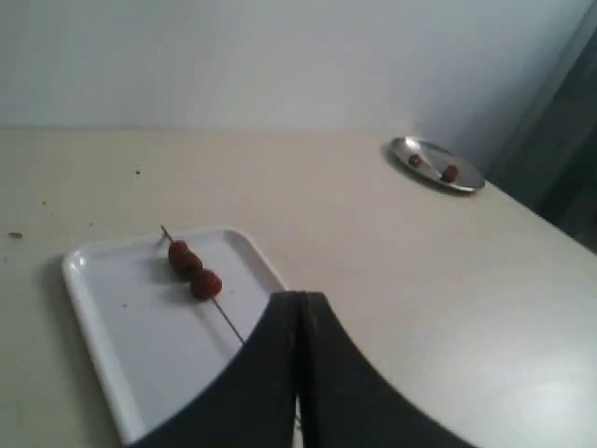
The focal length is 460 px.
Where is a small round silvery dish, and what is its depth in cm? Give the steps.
Location: (427, 159)
Endpoints: (392, 142), (482, 187)
Size in pixels = √((482 - 392)² + (187 - 142)²) = 101 px
Physical size ≈ 19.7 cm
Distance = focal length · physical size / size in pixels = 460 · 19.7 / 101 = 89.7 cm
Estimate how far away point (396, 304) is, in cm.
51.3
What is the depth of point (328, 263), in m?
0.536
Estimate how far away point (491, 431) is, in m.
0.406
